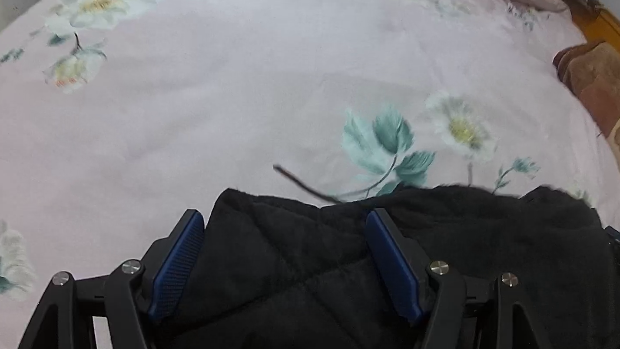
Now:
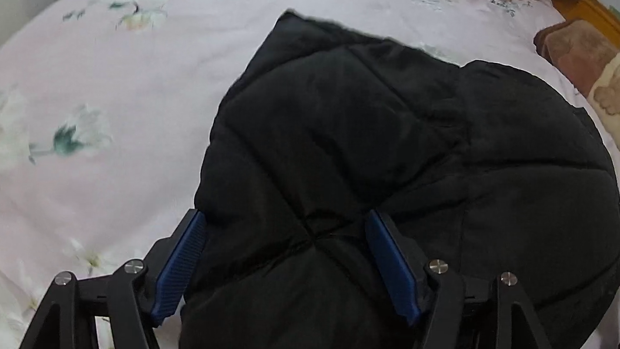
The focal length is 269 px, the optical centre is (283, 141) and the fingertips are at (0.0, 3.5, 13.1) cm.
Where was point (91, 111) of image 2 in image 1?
[11, 237]
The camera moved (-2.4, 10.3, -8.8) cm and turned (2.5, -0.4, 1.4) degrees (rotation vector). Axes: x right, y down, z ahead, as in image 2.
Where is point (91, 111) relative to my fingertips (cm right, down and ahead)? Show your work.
Same point in image 1: (11, 237)
Lens distortion: too large to triangulate
Estimated depth: about 19.2 cm
Right of the camera: about -16.9 cm
Down from the camera: about -2.6 cm
From the fingertips = (right, down, depth) - fingertips = (-16.9, -2.6, 19.2) - (0.0, 3.5, 13.1) = (-16.9, -6.1, 6.1) cm
Would closing now pinch that exact spot? no
